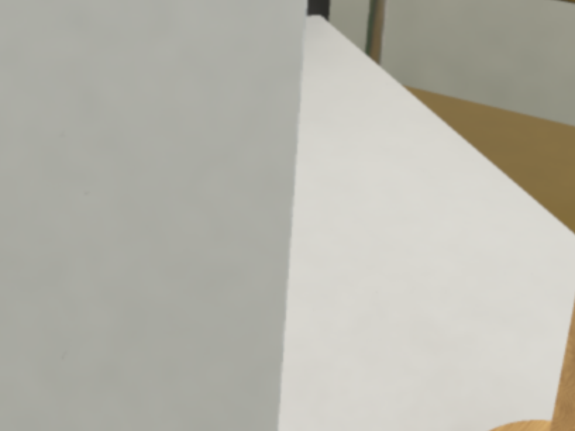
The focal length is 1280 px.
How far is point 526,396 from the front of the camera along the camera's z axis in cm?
83.4

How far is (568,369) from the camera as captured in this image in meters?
0.702

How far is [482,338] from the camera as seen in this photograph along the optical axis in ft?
2.918

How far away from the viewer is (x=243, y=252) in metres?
0.373

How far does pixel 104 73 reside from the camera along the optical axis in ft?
1.079

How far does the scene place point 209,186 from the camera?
358 millimetres

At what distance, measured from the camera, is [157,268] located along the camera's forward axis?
0.364 m

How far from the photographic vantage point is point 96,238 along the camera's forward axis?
1.152 ft

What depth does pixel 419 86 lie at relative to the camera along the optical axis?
9.214 feet

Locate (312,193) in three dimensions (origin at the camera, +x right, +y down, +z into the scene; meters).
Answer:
(0.020, -0.018, 1.065)
